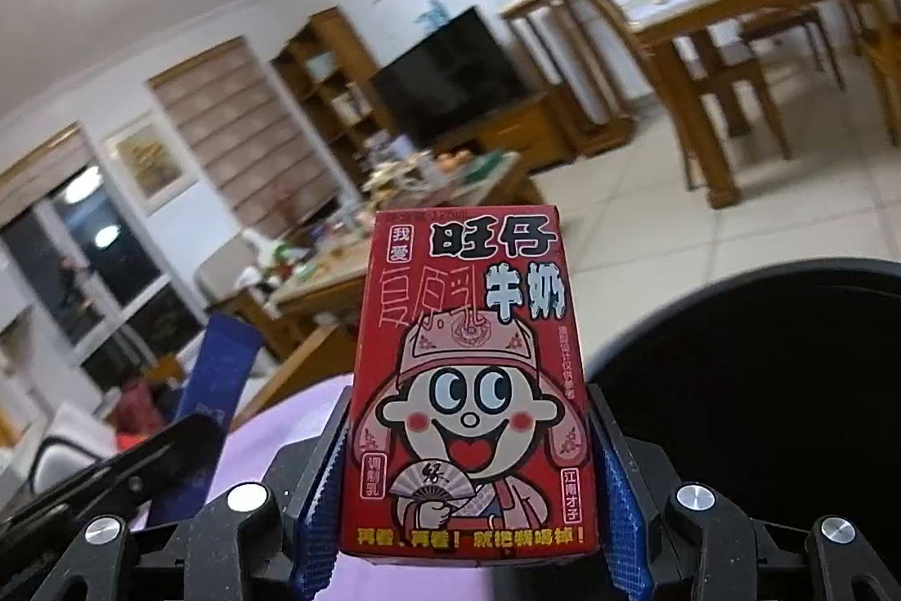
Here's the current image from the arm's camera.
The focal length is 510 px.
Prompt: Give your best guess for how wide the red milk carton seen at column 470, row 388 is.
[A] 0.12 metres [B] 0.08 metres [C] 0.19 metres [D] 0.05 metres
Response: D

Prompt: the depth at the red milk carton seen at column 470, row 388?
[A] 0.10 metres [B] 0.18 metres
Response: A

